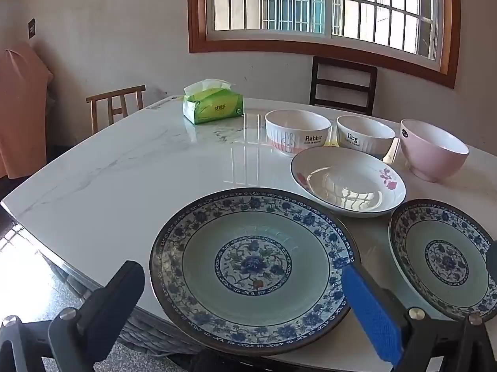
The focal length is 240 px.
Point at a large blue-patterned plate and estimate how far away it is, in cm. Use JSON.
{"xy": [252, 268], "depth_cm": 21.5}
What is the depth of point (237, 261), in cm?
22.2
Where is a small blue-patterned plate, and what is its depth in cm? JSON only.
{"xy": [443, 256], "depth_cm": 20.3}
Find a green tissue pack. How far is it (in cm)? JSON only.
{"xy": [213, 105], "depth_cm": 53.1}
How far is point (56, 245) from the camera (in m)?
0.23
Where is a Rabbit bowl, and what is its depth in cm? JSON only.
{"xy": [297, 131], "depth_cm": 34.7}
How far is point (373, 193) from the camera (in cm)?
31.4
